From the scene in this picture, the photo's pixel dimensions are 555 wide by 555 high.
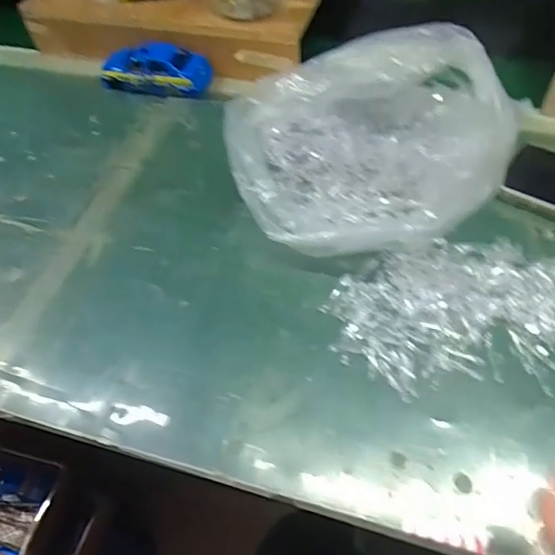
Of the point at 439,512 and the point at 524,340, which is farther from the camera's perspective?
the point at 524,340

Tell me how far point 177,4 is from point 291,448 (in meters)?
0.49

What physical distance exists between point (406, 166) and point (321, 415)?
246 mm

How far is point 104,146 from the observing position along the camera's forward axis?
1.694 ft

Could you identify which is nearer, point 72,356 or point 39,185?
point 72,356

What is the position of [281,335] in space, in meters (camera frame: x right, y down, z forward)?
(0.003, 0.044, 0.369)

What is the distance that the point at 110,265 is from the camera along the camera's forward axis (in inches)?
16.41

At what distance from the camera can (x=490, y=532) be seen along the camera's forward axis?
28.8 centimetres

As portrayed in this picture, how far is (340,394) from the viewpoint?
13.55 inches

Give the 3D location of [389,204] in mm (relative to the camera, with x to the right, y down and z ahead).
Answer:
(100, -65, 435)

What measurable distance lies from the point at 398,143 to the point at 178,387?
30.2 centimetres

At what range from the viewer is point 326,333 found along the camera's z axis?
0.37 metres

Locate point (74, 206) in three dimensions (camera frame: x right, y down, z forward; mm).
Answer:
(-192, -67, 465)

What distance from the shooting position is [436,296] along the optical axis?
0.37 m

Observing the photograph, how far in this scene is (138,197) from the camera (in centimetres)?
46.9

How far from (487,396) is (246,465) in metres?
0.17

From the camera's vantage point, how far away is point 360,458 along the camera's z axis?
320mm

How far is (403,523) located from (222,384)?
146mm

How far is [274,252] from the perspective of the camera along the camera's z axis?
415 mm

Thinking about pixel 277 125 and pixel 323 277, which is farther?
pixel 277 125

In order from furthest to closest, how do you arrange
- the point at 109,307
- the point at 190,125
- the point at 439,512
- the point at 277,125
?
the point at 190,125 → the point at 277,125 → the point at 109,307 → the point at 439,512

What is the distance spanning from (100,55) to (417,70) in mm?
385

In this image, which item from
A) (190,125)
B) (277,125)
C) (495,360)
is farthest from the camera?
(190,125)
